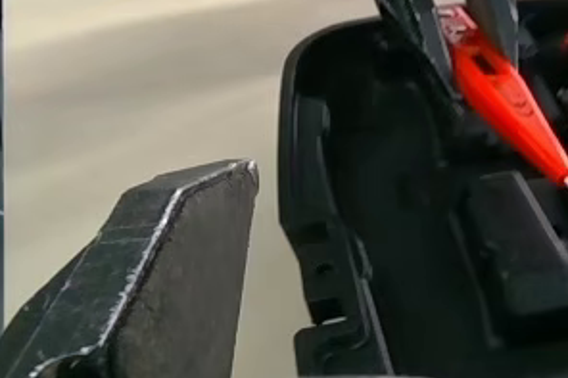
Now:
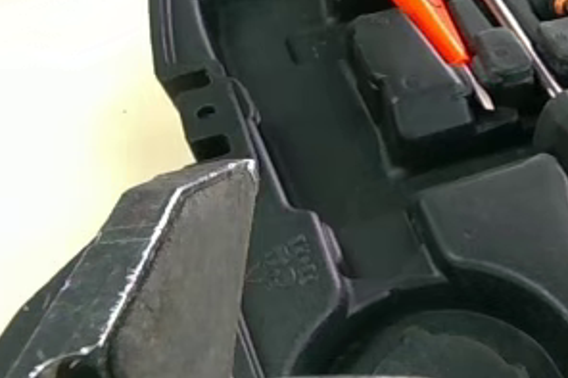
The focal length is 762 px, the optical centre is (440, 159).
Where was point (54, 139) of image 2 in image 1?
hidden
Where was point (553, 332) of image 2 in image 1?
out of view
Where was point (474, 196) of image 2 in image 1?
out of view
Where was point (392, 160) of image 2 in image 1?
[494, 328]
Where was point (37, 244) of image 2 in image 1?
out of view
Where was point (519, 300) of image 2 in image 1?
out of view
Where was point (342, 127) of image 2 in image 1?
[447, 285]
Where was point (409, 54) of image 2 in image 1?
[522, 224]
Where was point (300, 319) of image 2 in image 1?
out of view
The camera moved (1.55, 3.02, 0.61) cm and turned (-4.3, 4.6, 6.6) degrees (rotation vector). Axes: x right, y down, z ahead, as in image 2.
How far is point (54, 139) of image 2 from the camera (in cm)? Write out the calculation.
Same point in image 1: hidden, so can't triangulate
Depth by eye ~ 22.1 cm
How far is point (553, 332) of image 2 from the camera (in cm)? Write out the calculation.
Same point in image 1: out of view, so can't triangulate
Depth by eye ~ 15.6 cm
